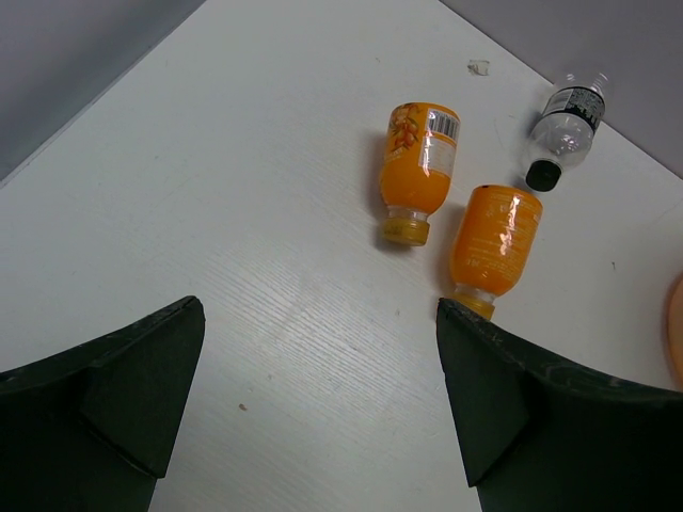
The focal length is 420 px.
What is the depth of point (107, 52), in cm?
38.4
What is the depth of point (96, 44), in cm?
37.3
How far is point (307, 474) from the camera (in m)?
0.320
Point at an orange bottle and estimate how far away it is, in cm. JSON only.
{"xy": [423, 128], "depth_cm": 34.9}
